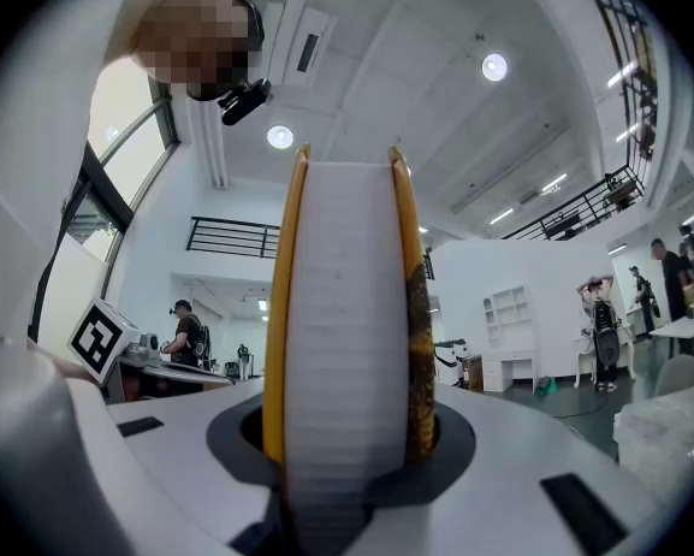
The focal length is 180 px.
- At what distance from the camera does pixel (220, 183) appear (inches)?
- approx. 131.2 in
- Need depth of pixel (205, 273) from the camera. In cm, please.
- approx. 266.7 cm
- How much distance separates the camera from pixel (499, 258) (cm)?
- approx. 305.6 cm
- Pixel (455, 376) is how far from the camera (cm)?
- approx. 287.6 cm
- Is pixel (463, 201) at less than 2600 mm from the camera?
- no
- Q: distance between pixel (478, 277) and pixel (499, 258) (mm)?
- approx. 625 mm
